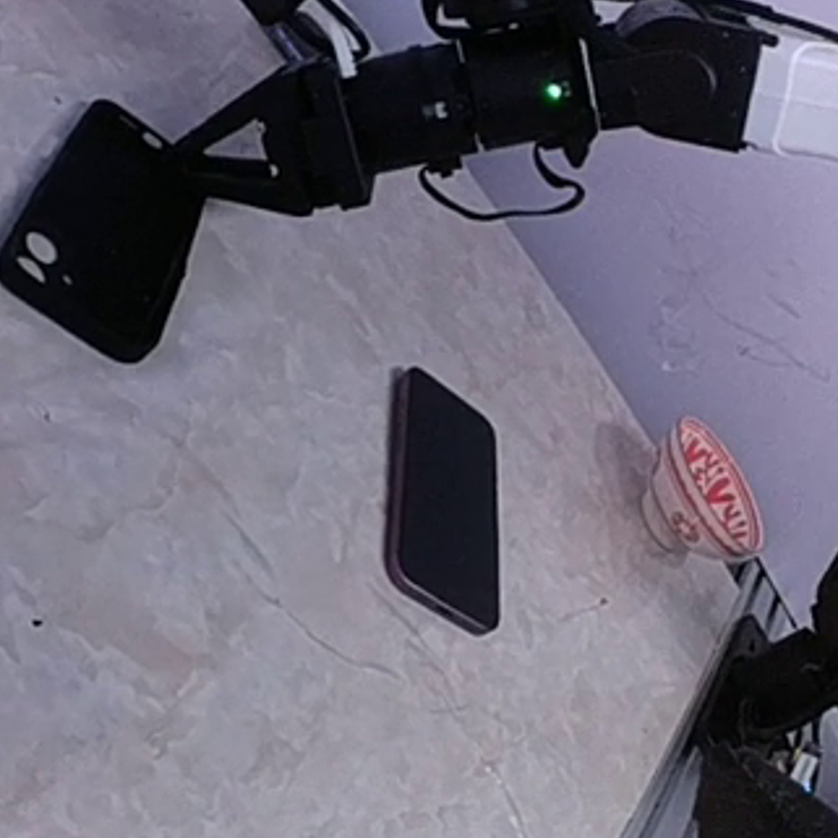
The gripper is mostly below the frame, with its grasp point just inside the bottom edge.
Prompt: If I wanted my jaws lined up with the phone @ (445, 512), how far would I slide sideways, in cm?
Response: Maybe 7.5cm right.

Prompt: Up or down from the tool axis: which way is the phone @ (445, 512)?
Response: The gripper should go down.

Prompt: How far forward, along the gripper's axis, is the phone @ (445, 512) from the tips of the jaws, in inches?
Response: Close to 12.3in.

